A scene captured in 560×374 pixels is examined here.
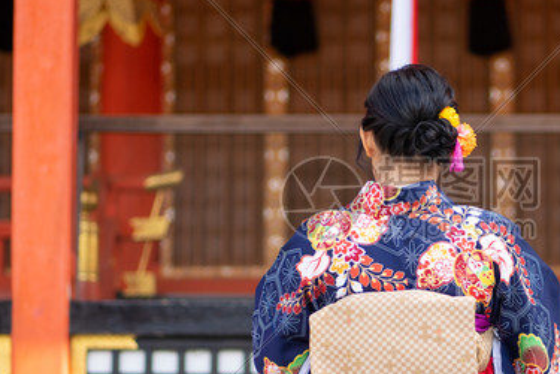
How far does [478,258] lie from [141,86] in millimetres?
9164

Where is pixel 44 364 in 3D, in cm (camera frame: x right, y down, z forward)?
(-80, 60, 855)

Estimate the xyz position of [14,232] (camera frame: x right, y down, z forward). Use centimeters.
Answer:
(-90, 16, 855)

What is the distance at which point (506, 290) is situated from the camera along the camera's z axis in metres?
5.37

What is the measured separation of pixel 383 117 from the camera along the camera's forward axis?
5.18 m

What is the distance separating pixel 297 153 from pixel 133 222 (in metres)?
3.64

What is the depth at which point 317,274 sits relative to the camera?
5393mm

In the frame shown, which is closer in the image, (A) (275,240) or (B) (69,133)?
(B) (69,133)

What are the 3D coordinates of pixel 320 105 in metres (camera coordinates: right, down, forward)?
(0.24, -0.48, 14.84)

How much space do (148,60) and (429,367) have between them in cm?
955

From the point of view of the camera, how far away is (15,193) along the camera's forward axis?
8.57m

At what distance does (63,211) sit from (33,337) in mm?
440

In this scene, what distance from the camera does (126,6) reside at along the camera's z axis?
11.1 meters

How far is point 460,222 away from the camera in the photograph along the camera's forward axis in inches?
213

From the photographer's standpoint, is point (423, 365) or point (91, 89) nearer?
point (423, 365)

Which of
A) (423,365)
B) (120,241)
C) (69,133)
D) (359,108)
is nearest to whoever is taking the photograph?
(423,365)

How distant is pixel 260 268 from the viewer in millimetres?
15001

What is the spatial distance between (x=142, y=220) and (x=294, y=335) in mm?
5961

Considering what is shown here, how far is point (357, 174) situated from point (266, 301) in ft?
25.1

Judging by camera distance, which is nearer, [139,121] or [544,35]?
[139,121]

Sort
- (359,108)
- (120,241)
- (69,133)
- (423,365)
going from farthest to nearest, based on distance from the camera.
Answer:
(359,108)
(120,241)
(69,133)
(423,365)

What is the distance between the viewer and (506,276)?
5.36 metres

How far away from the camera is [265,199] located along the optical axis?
14915 mm
